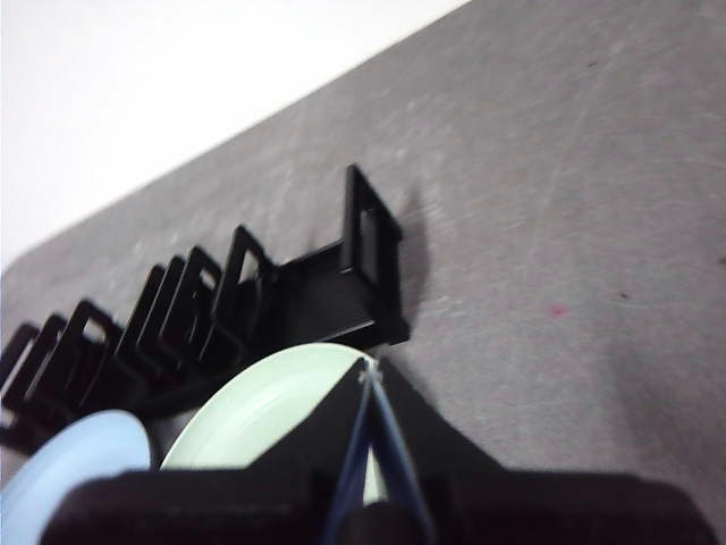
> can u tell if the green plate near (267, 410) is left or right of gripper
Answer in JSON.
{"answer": "left"}
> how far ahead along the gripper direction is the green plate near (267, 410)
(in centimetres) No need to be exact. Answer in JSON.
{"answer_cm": 20}
